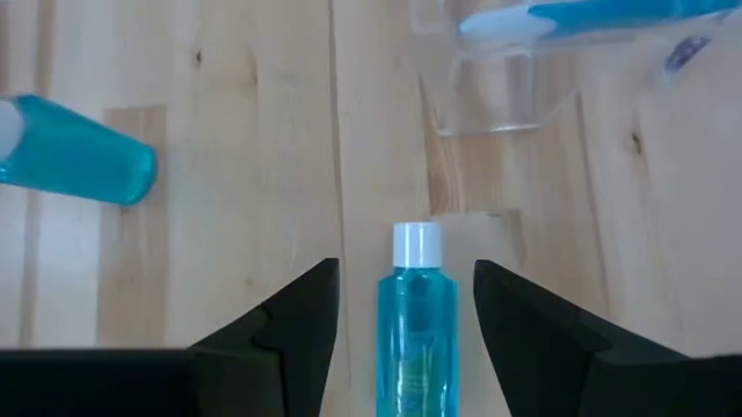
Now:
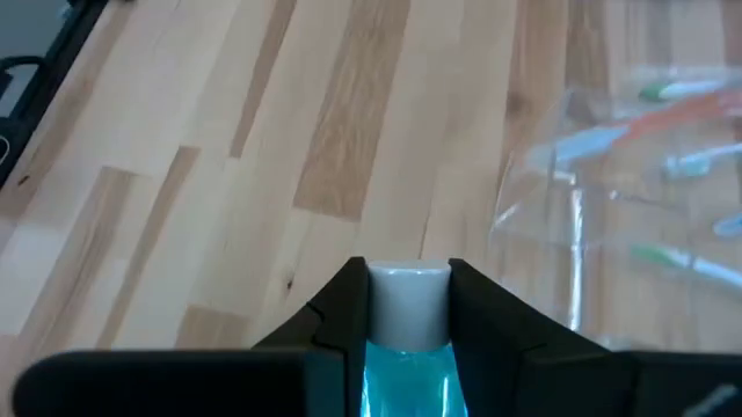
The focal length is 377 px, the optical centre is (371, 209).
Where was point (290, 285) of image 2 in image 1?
[199, 58]
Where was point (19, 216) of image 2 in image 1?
out of view
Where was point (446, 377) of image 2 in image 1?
moved
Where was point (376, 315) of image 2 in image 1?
moved
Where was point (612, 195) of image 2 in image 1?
out of view
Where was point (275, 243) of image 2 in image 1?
[173, 21]
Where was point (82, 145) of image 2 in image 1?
out of view
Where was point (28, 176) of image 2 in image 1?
out of view
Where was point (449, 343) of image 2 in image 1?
on the gripper
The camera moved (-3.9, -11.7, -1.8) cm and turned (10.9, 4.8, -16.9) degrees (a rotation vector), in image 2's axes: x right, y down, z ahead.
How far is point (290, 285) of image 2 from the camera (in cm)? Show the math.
In image 1: (199, 58)
Lens distortion: small
With the camera's turn undone = (199, 58) rotated by (-10.9, -4.8, 16.9) degrees = (213, 86)
Parallax in y = 86 - 285 = -199 px
Pixels from centre = 86 - 209 = -123 px
Depth = (focal length * move down - pixels from centre * move ahead) / parallax = (377 * (-11.7) - (-123) * (-1.8)) / (-199) = (-4410.9 - 221.4) / (-199) = -4632.3 / (-199) = 23.3 cm
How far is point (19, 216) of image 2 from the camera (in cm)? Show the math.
In image 1: out of view, so can't triangulate
Estimated depth ~ 23.2 cm
